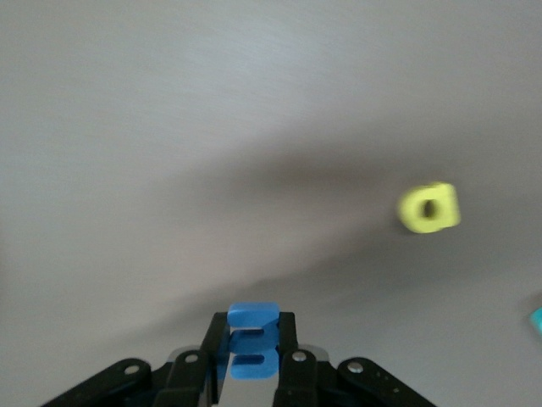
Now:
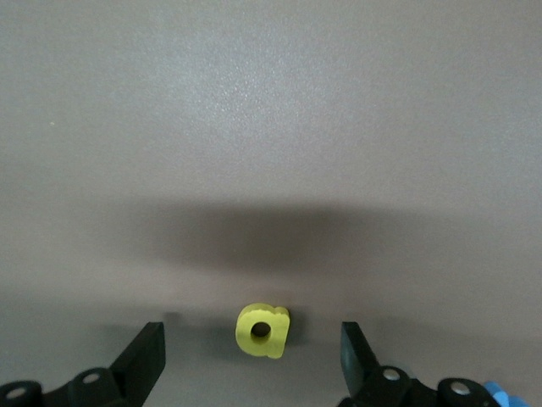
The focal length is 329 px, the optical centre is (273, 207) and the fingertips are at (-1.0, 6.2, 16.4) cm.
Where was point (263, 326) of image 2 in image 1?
[429, 203]
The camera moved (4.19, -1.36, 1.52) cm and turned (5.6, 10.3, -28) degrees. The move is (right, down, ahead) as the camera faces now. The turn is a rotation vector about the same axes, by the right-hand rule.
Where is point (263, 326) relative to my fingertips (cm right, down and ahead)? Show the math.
In image 1: (429, 203)
Lens distortion: small
Without the rotation = (429, 203) rotated by (-5.6, -10.3, 28) degrees = (343, 290)
Disparity in x = 343 - 263 = 80 px
Pixels from centre = 343 - 273 = 70 px
Depth = (focal length · move right - pixels from centre · move ahead) / disparity = (329 · 4.19 - 70 · 1.52) / 80 = (1378.51 - 106.4) / 80 = 1272.11 / 80 = 15.9 cm
Right of the camera = (x - centre x) · depth / focal length = (263 - 273) · 15.9 / 329 = -0.5 cm
Down from the camera = (y - centre y) · depth / focal length = (326 - 207) · 15.9 / 329 = 5.8 cm
From the fingertips = (right, down, depth) - fingertips = (-0.5, 5.8, 15.9) - (-1.0, 6.2, 16.4) = (0.5, -0.4, -0.5) cm
Would the fingertips close on that exact spot? yes
